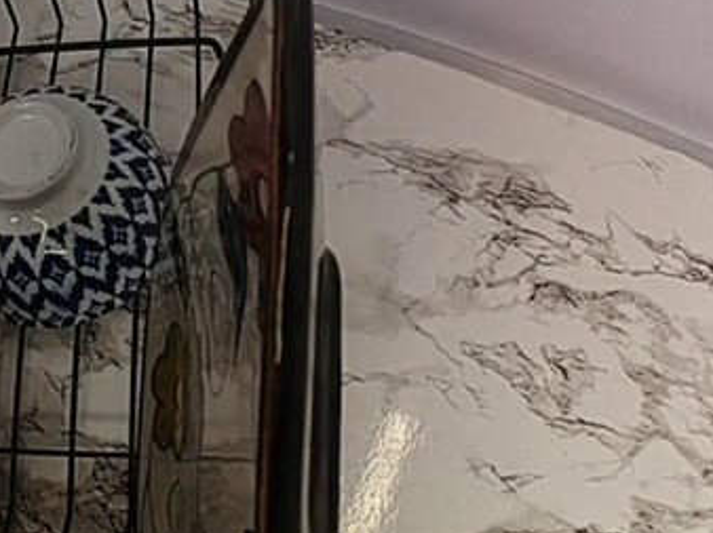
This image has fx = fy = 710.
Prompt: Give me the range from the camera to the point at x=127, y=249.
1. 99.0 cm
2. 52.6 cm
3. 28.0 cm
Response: 3

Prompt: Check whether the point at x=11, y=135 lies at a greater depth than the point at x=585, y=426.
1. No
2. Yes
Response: 1

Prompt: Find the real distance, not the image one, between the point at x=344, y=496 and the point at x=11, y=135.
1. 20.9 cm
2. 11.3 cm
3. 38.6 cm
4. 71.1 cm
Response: 1

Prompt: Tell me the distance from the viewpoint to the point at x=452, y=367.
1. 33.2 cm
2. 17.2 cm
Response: 1

